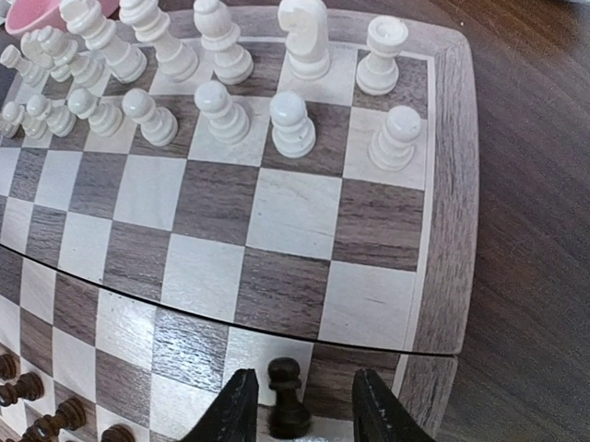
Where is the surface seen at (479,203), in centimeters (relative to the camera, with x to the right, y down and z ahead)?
(8.4, -0.7, 13.0)

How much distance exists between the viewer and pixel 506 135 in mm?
133

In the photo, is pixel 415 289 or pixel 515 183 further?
pixel 515 183

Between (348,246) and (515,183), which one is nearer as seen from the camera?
(348,246)

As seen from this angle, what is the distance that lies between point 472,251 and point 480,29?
0.140 metres

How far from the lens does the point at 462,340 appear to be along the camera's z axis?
99 millimetres

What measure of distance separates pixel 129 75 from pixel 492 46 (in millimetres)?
199

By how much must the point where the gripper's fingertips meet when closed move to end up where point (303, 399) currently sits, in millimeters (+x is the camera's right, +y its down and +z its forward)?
(0, 11, 8)

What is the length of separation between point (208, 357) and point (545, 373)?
6.43 inches

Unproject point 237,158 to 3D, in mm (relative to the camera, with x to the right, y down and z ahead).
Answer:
(-24, -23, 116)

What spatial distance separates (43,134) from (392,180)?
0.592 feet

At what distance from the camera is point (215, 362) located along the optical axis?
10.5 cm

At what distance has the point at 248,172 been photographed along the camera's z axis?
0.375 feet

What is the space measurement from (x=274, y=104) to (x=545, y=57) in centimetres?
18.4

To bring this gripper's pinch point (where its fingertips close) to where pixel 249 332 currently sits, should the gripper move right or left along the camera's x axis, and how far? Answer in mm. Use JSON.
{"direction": "left", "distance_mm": 20}

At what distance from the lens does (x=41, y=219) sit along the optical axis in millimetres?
121

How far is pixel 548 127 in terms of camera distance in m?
0.131

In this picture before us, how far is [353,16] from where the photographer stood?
4.85 inches

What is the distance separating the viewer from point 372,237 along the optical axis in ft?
0.351

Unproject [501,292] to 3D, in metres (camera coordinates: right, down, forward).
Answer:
(0.094, 0.034, 0.122)

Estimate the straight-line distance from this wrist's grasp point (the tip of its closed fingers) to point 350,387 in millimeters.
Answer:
19

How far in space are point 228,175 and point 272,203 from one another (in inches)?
0.80

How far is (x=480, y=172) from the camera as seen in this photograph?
132mm

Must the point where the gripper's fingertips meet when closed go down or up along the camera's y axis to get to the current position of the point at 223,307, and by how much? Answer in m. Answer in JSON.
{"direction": "up", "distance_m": 0.023}
